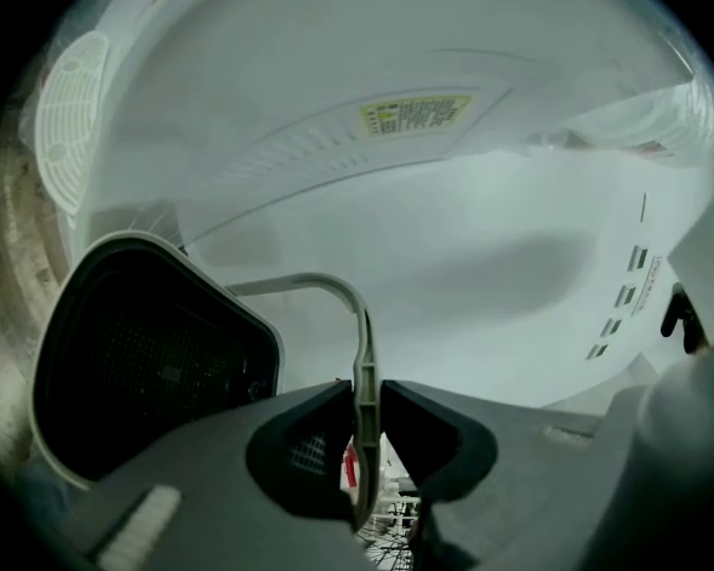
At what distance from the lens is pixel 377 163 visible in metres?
0.215

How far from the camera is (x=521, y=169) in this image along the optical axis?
20.7 centimetres

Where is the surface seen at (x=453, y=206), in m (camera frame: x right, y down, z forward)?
(0.158, -0.131, 0.265)

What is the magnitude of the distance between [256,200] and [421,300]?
38.3 centimetres

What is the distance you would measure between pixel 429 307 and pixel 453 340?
0.119m

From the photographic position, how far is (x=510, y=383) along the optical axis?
43.7 centimetres

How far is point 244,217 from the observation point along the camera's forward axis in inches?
13.26

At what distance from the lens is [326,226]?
32.2cm

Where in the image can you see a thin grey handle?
(360,365)

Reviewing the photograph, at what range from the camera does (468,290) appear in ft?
1.076

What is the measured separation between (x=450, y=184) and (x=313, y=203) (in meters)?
0.233

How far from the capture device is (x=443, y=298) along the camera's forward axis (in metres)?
0.348

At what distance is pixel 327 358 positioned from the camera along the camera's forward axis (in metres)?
0.496

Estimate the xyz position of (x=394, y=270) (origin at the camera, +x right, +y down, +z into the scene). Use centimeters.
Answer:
(7.1, -2.8, 33.9)

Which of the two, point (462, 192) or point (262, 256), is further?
point (262, 256)

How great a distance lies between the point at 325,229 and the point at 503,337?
0.478 metres

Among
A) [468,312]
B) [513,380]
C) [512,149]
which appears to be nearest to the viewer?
[512,149]

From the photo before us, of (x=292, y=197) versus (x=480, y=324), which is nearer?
(x=292, y=197)
